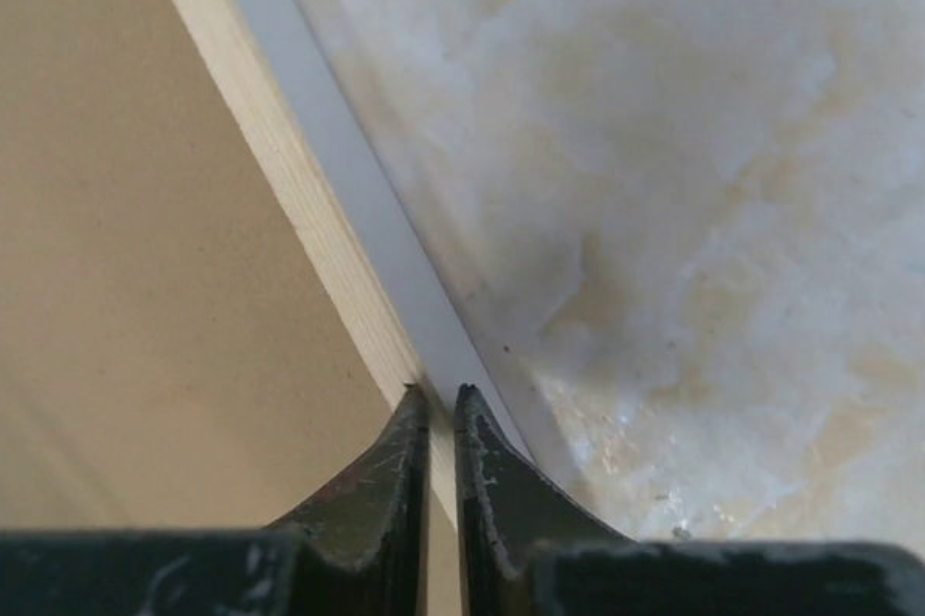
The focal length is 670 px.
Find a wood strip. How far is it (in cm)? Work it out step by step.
Pixel: (235, 2)
Opposite edges: (287, 216), (380, 168)
Size in pixels = sqrt((380 - 287)^2 + (216 - 168)^2) = 105 px
Physical size ≈ 2.4 cm
Distance = focal length * physical size / size in pixels = 670 * 2.4 / 105 = 15.3 cm
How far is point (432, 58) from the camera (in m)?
0.144
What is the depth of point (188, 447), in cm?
22.0
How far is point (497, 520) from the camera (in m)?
0.078
